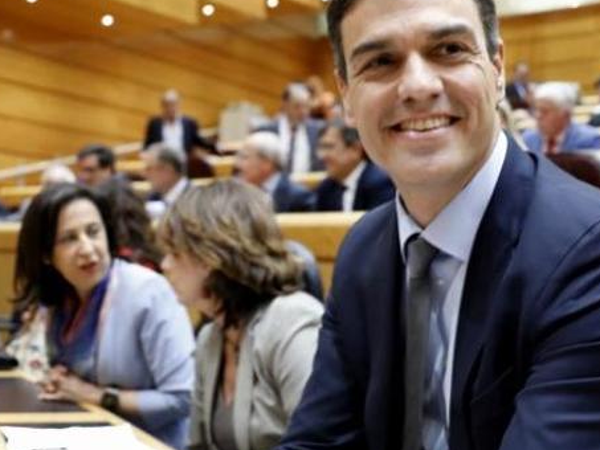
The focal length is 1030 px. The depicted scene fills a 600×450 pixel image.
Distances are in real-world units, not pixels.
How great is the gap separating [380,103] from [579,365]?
0.27 m

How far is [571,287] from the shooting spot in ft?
2.44

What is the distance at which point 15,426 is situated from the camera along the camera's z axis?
135cm

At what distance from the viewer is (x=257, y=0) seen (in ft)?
25.6

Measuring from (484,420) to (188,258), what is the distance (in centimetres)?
90

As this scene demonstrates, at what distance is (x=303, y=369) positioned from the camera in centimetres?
148

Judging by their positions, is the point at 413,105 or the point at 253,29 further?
the point at 253,29

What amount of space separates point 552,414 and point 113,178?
6.70ft

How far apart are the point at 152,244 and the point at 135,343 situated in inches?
23.6

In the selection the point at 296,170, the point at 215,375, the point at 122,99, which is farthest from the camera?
the point at 122,99

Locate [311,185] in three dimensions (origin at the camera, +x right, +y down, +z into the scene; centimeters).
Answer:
(5, -19, 492)

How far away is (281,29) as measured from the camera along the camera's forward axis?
30.4 feet

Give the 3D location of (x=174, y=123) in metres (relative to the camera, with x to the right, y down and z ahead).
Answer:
(-0.88, -0.71, 7.16)

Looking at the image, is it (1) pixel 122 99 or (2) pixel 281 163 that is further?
(1) pixel 122 99

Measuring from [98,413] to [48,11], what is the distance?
5.78 m

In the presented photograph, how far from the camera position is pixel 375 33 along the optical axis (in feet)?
2.77

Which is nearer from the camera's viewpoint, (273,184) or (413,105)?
(413,105)

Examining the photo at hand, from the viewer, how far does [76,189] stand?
2.12 metres

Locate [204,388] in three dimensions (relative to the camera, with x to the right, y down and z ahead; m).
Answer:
(-0.15, 0.26, 1.61)

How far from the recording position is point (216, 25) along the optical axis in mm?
8489

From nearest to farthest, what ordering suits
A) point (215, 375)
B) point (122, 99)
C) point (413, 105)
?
1. point (413, 105)
2. point (215, 375)
3. point (122, 99)

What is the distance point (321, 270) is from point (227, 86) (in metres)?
6.91

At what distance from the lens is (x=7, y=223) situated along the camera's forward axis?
460 cm
